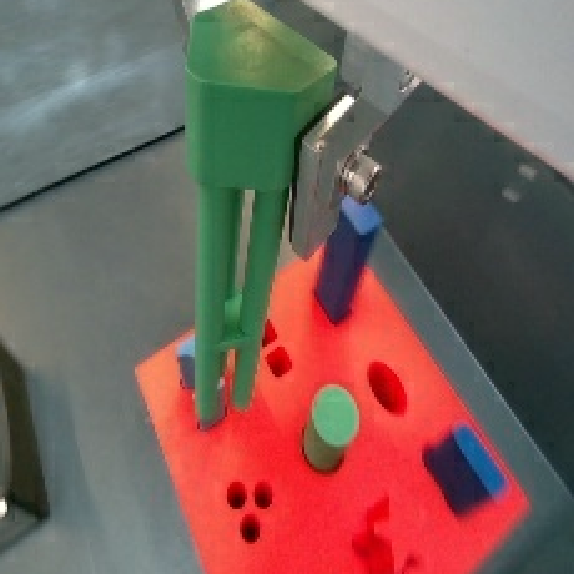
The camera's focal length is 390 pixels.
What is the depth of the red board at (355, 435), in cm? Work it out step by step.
True size ≈ 22.6 cm
Endpoints: (196, 540), (442, 379)
Size in pixels = √((442 − 196)² + (540 − 379)²) = 294 px
Depth = focal length × true size / size in pixels = 390 × 22.6 / 294 = 30.0 cm
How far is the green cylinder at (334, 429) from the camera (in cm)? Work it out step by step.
True size ≈ 3.3 cm
Endpoints: (307, 422), (355, 435)
Size in pixels = √((355 − 307)² + (435 − 422)²) = 50 px
Depth = focal length × true size / size in pixels = 390 × 3.3 / 50 = 25.7 cm
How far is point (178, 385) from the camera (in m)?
0.33
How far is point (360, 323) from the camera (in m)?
0.36
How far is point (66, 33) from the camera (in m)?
0.48
